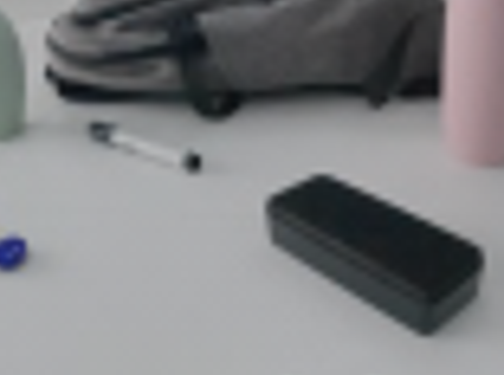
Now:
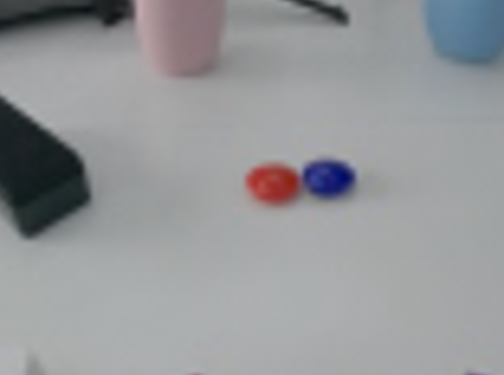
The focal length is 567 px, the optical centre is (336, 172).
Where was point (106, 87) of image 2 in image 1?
[415, 172]
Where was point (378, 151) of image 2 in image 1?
out of view
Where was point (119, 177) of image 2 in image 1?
[489, 269]
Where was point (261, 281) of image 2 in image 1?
out of view
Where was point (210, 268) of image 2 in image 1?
out of view
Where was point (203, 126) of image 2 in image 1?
out of view
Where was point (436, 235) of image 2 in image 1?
out of view
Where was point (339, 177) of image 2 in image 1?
out of view
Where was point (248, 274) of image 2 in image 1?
out of view
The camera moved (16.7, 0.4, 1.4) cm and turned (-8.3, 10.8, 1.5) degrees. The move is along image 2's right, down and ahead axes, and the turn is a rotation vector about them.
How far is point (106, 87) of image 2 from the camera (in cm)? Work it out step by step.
In image 1: (415, 172)
Lens distortion: too large to triangulate
Depth by eye ≈ 43.6 cm
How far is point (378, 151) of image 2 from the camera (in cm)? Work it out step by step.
In image 1: out of view, so can't triangulate
Depth by eye ≈ 38.3 cm
